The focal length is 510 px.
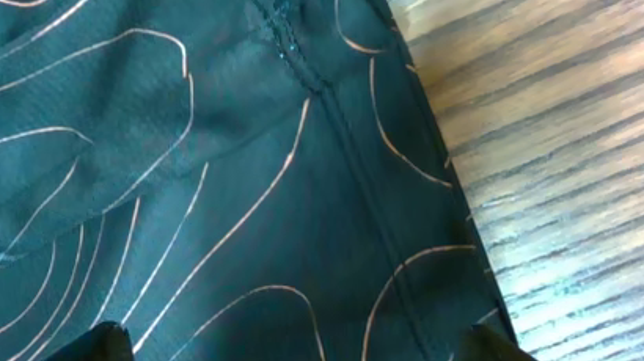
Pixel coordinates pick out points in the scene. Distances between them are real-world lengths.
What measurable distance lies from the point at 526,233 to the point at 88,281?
117 millimetres

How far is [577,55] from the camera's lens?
0.110 meters

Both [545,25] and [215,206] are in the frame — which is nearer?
[545,25]

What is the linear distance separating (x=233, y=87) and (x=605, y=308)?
10.4 cm

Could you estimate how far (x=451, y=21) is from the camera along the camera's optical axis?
111 mm

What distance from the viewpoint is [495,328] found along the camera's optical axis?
0.427ft

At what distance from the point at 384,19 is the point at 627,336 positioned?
0.096 metres

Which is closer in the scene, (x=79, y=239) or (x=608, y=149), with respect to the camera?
(x=608, y=149)

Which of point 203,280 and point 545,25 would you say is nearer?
point 545,25

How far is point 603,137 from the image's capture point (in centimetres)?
11.5

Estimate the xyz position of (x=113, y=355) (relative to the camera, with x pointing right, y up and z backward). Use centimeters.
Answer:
(-3.6, -3.0, -8.6)

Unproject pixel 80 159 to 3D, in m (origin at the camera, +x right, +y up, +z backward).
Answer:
(-0.064, 0.006, -0.130)

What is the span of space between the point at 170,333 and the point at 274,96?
74mm

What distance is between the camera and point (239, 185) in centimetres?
12.7

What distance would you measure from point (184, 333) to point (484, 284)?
0.081 m

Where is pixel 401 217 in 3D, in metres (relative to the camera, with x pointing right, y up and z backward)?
(0.019, -0.009, -0.124)

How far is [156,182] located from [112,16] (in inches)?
1.67

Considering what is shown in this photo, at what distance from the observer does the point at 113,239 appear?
0.447 ft

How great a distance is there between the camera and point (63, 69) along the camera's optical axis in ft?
0.404

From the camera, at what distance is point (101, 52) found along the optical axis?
0.121 metres

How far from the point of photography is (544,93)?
11.3 centimetres
